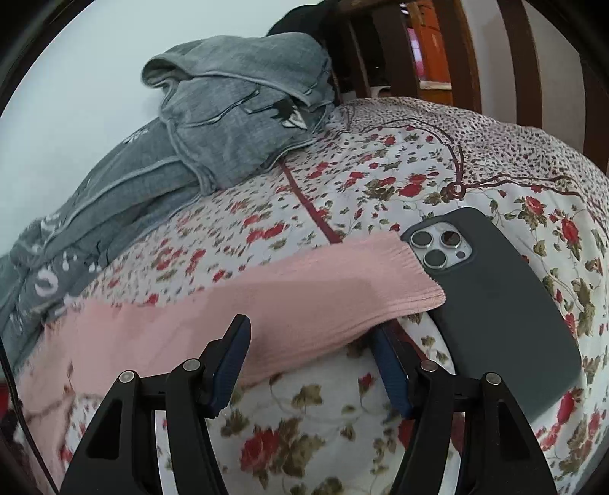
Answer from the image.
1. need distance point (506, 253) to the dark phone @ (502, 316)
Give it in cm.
Approximately 4.5 cm.
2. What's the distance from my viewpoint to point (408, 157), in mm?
Somewhere near 243 mm.
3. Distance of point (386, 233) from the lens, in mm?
Roughly 158 mm from the viewpoint.
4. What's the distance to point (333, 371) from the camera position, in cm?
Depth: 10.0 cm.
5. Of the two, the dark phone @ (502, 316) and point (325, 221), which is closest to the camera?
The dark phone @ (502, 316) is closer to the camera.
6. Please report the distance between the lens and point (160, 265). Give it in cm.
Depth: 26.1 cm.
